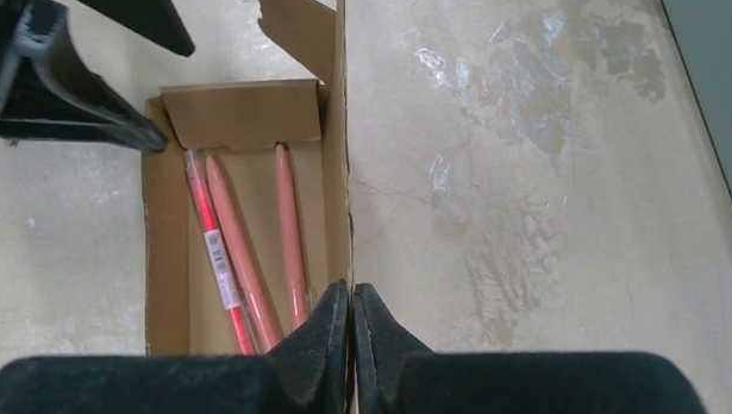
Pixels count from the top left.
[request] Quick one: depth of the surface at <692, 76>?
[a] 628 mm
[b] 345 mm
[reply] b
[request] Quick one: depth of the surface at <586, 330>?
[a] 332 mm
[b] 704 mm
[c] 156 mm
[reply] a
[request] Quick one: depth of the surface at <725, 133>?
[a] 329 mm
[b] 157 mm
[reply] a
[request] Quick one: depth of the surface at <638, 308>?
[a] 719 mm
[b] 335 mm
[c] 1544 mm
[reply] b
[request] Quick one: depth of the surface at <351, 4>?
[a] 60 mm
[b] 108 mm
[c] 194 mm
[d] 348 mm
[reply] d
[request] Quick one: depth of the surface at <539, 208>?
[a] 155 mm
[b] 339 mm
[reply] b
